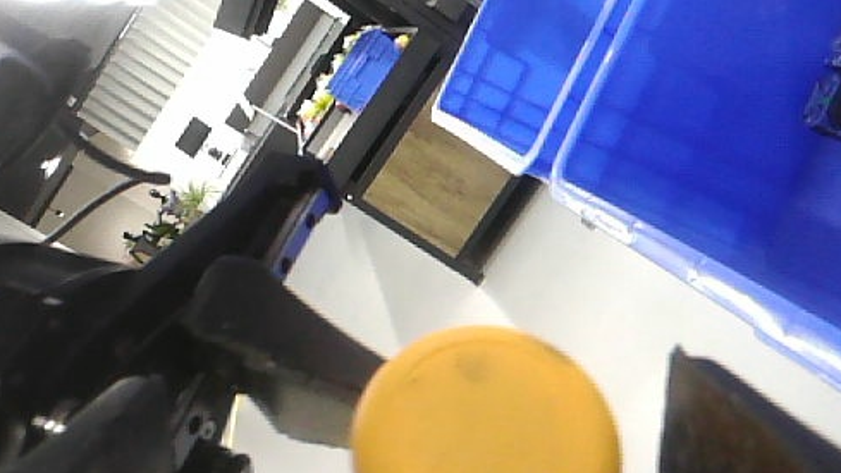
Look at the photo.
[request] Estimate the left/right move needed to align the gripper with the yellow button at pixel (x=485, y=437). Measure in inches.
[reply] Right: 0.4 in.
